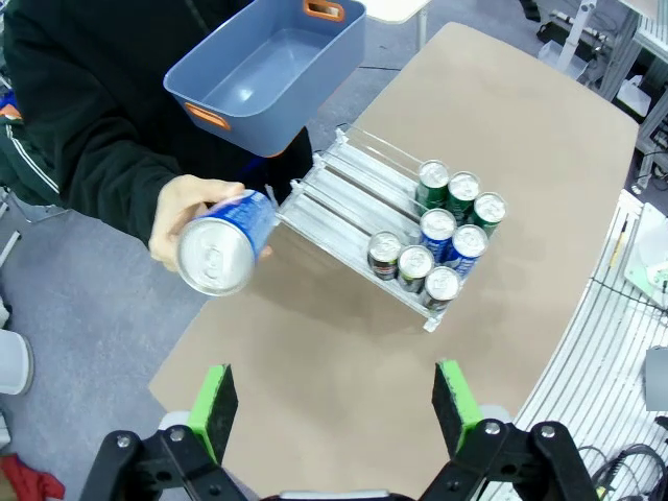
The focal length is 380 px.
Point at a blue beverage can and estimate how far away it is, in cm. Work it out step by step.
Location: (470, 239)
Edges: (452, 238), (478, 258)
Span in the image = √((478 - 452)² + (258 - 238)²) = 33 px
Real span ≈ 4.9 cm
Distance from the camera = focal length × real span / span in the image = 380 × 4.9 / 33 = 56.4 cm
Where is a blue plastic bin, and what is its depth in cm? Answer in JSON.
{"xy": [261, 75], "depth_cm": 56.6}
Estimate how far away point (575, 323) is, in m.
0.712
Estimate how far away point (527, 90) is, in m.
0.772
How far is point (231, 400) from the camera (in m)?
0.134
